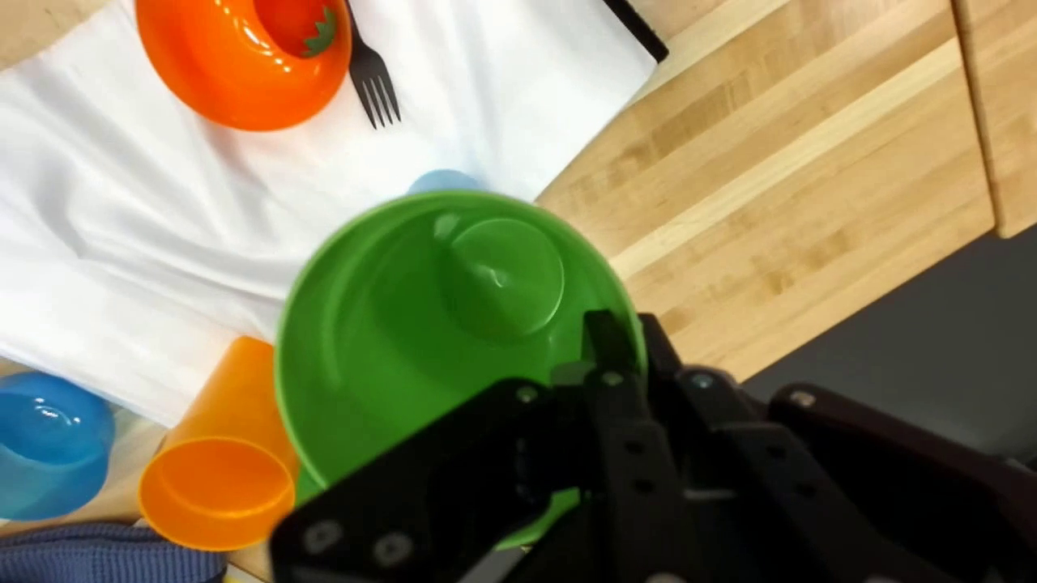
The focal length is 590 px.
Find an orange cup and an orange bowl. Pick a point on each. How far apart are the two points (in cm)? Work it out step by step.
Orange cup: at (217, 480), depth ≈ 39.9 cm
Orange bowl: at (224, 45), depth ≈ 38.2 cm
Offset across the image ≈ 28.6 cm
Depth offset = 39.9 - 38.2 = 1.7 cm
Total distance = √(offset across the image² + depth offset²) = √(28.6² + 1.7²) = 28.7 cm
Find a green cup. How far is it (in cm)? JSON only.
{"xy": [444, 294], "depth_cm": 24.2}
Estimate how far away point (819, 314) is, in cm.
58.3
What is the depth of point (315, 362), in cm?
18.2
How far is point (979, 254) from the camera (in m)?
1.775
